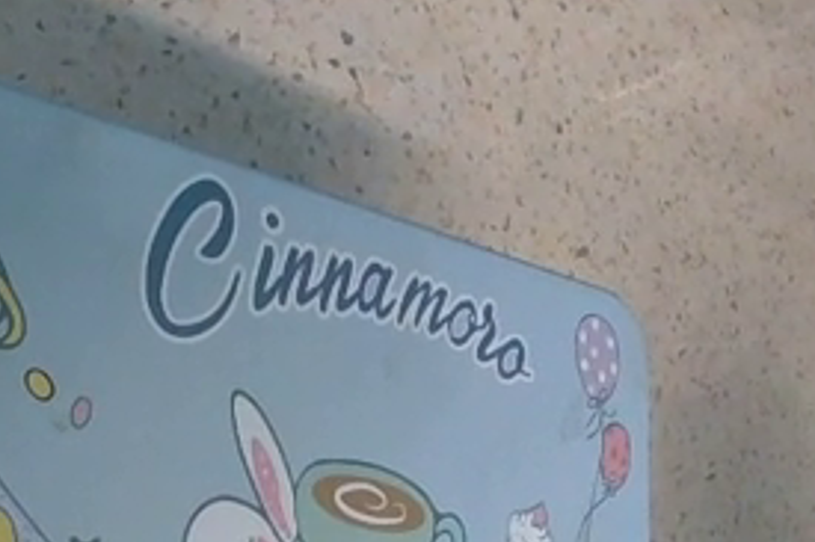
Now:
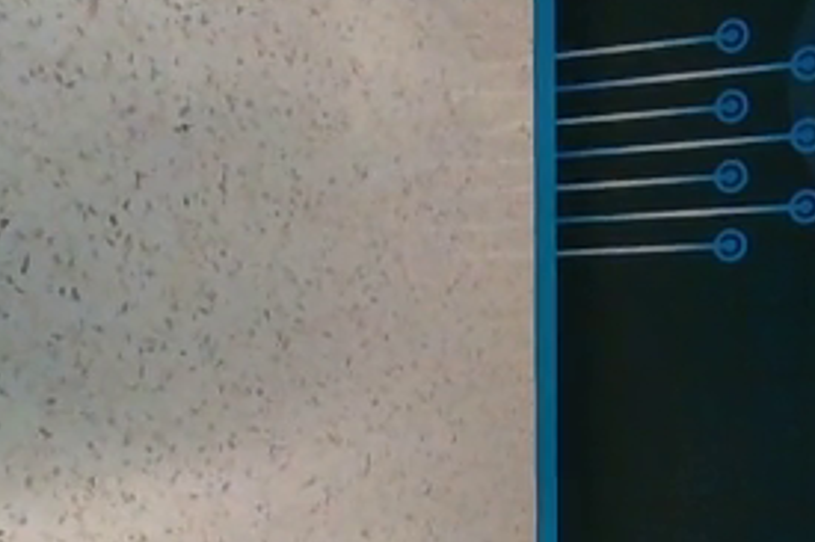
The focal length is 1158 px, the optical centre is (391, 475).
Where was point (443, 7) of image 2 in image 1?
out of view
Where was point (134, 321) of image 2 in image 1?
out of view
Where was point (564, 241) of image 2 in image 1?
out of view
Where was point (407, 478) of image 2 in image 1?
out of view
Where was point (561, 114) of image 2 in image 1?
out of view
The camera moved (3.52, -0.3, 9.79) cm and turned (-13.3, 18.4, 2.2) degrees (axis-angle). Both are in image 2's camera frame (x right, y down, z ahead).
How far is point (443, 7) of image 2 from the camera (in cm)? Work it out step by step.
Match in image 1: out of view, so can't triangulate
Estimated depth: about 48.4 cm
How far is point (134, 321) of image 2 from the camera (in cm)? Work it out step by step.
Match in image 1: out of view, so can't triangulate
Estimated depth: about 30.2 cm
